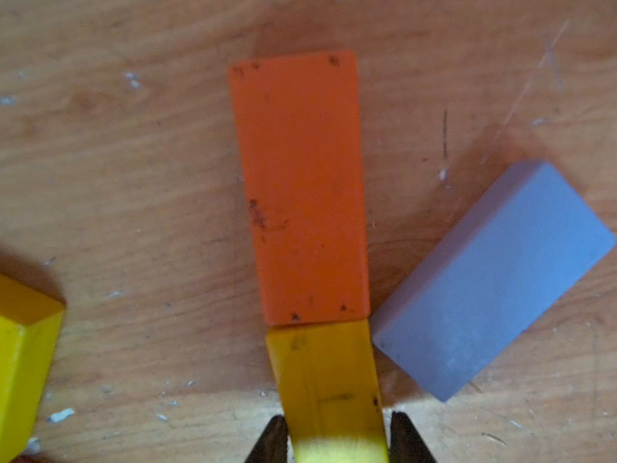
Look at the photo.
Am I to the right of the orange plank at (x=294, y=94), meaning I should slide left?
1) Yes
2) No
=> 1
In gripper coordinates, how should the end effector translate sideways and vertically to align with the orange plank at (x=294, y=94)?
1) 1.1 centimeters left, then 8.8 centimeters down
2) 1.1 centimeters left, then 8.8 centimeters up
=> 2
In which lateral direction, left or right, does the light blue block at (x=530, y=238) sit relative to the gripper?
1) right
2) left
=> 1
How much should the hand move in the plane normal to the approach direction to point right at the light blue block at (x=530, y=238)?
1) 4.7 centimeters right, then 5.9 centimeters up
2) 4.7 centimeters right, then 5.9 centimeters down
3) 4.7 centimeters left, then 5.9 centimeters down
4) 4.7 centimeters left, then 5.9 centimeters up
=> 1
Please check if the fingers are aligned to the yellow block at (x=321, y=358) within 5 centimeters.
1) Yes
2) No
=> 1
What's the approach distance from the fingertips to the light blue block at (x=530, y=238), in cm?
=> 0.7 centimeters
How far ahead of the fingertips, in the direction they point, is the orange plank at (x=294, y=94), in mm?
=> 14 millimeters
